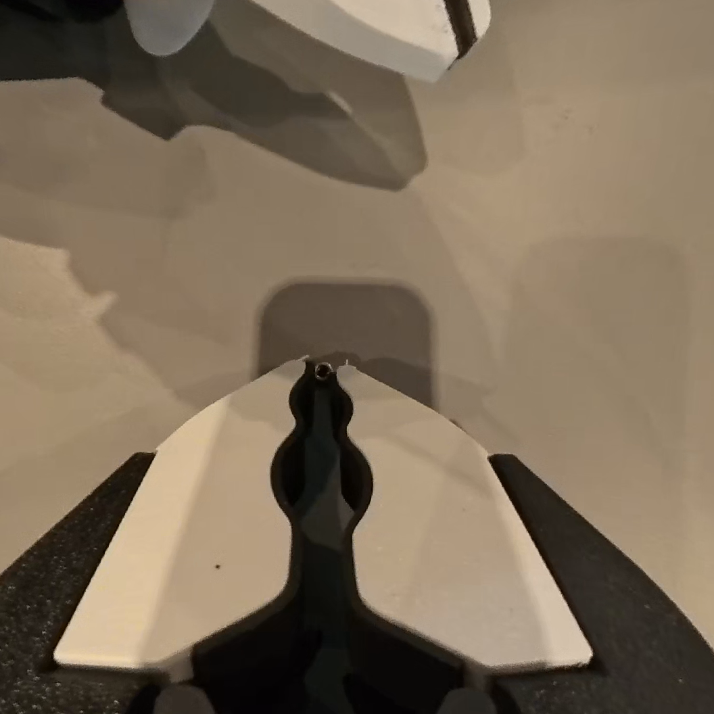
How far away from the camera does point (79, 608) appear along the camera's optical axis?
6.3 cm

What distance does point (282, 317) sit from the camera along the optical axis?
152 millimetres

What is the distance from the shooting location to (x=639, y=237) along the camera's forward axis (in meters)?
0.181

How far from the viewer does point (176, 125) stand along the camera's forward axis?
16.8 centimetres

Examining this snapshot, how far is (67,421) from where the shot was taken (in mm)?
132

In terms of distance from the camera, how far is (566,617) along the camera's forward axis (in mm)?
66

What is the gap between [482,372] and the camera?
0.156m

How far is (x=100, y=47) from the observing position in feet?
0.570

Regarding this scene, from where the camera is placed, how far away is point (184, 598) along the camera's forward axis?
66 mm

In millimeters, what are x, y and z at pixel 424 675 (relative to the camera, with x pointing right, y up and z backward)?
(8, -40, -64)
